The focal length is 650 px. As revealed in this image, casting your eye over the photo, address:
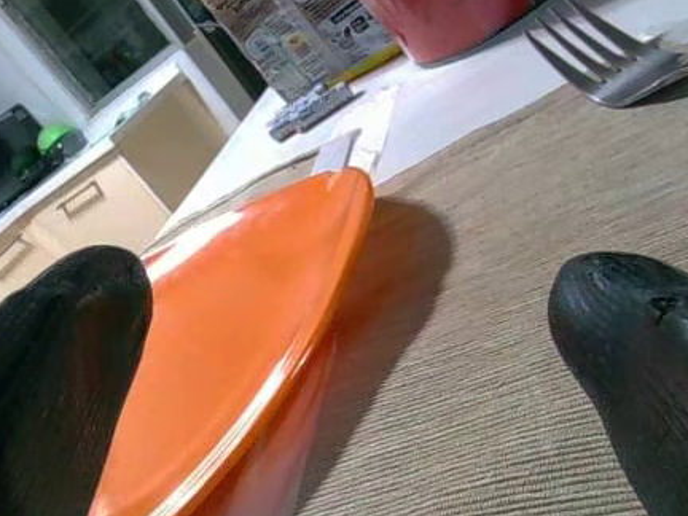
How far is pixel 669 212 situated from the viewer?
0.149 meters

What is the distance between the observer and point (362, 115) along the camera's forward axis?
0.378 meters

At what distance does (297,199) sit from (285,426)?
130mm

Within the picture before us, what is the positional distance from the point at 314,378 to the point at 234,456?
0.103ft

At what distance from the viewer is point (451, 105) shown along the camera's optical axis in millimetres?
295

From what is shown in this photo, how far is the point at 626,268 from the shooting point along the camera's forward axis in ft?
0.289

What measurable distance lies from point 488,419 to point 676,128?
0.097 metres

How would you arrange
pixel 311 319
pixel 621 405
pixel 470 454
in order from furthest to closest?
1. pixel 311 319
2. pixel 470 454
3. pixel 621 405

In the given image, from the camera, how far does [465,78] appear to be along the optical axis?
31.5cm

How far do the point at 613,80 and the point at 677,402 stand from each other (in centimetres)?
15.7

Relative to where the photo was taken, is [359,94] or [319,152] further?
[359,94]

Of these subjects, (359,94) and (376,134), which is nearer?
(376,134)

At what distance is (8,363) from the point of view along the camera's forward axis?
0.064 metres

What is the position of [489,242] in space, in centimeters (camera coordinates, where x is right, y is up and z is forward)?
(4.1, 0.4, 18.4)

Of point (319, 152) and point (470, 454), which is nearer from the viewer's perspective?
point (470, 454)

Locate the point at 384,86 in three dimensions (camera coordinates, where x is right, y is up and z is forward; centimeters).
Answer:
(2.5, 10.8, 39.9)

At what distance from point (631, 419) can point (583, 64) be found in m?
0.166

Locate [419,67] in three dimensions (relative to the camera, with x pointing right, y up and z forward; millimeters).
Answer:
(45, 115, 382)

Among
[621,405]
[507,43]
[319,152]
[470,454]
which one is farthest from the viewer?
[319,152]

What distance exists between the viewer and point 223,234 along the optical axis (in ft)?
1.017

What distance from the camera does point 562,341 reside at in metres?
0.099

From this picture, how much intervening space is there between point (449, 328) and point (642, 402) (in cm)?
8.5

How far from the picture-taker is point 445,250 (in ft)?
0.639
